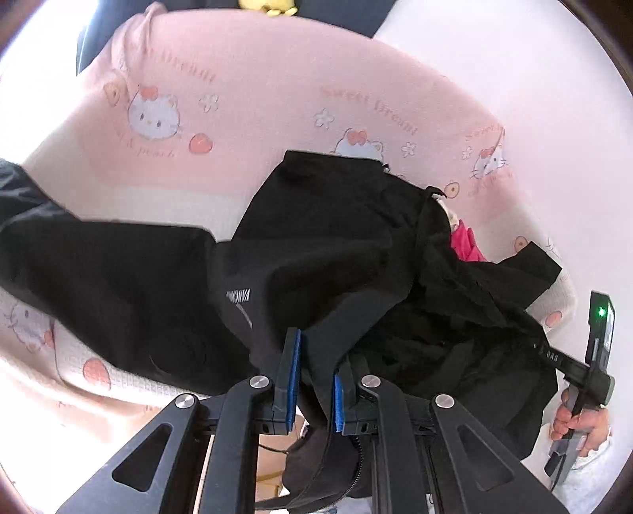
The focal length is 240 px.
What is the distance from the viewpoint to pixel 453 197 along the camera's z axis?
79.2 cm

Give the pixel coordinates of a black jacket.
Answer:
(325, 222)

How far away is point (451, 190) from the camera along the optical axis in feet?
2.546

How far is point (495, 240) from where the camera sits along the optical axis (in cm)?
68.3

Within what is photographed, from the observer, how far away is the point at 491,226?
0.709m

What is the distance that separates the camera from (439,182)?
756mm

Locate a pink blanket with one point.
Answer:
[245, 99]
